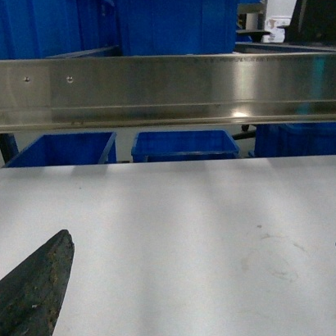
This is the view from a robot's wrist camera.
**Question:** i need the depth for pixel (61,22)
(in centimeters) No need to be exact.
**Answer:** The camera is 71 cm from pixel (61,22).

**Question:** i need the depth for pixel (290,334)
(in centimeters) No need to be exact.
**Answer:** The camera is 29 cm from pixel (290,334).

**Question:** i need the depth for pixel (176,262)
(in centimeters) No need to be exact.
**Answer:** The camera is 37 cm from pixel (176,262).

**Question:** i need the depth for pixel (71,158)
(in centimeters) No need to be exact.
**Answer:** The camera is 153 cm from pixel (71,158).

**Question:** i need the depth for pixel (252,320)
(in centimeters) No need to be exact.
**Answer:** The camera is 30 cm from pixel (252,320).

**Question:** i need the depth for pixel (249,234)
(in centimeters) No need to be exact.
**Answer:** The camera is 40 cm from pixel (249,234).

